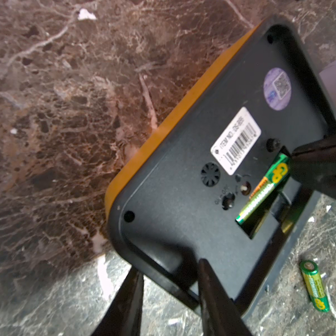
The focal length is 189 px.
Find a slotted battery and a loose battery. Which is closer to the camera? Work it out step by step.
Slotted battery: at (263, 189), depth ≈ 10.8 cm
Loose battery: at (314, 286), depth ≈ 17.5 cm
Depths: 10.8 < 17.5
Answer: slotted battery
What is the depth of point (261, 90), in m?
0.104
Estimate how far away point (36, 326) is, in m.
0.101
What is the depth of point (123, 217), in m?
0.078
